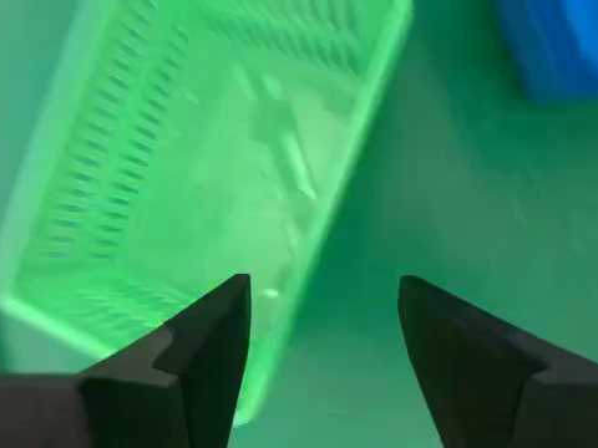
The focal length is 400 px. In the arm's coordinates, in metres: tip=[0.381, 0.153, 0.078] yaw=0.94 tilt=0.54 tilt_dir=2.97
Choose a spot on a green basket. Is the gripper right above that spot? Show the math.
Green basket: pixel (217, 92)
Spot straight below the gripper: (355, 290)
Gap right in the image ≈ -0.061 m
Gap up in the image ≈ 0.092 m
Image right, in the arm's axes = (cos(yaw), sin(yaw)) = (cos(0.94), sin(0.94)) = (0.590, 0.808)
Image up, in the arm's axes = (-sin(yaw), cos(yaw)) = (-0.808, 0.590)
Move = gap right · image right + gap up · image up = -0.061 · (0.590, 0.808) + 0.092 · (-0.808, 0.590) = (-0.110, 0.005) m
Goal = tip + move = (0.381, 0.153) + (-0.110, 0.005) = (0.271, 0.158) m
Length of the move = √((-0.110)² + 0.005²) = 0.110 m
Lined up (within 0.02 m)? 0.110 ≥ 0.02, so no
